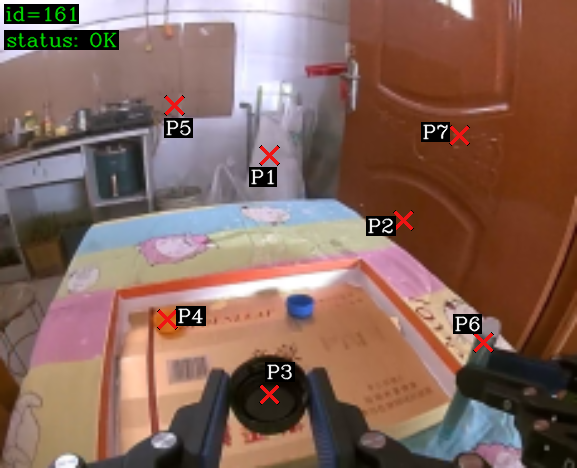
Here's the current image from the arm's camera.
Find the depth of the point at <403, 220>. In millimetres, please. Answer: 888 millimetres
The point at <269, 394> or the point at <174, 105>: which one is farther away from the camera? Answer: the point at <174, 105>
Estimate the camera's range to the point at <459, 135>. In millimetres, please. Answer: 654 millimetres
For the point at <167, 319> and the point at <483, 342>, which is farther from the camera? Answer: the point at <167, 319>
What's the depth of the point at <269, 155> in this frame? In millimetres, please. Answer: 1539 millimetres
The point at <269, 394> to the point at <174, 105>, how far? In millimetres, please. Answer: 2098 millimetres
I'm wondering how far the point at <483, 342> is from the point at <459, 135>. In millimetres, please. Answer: 653 millimetres
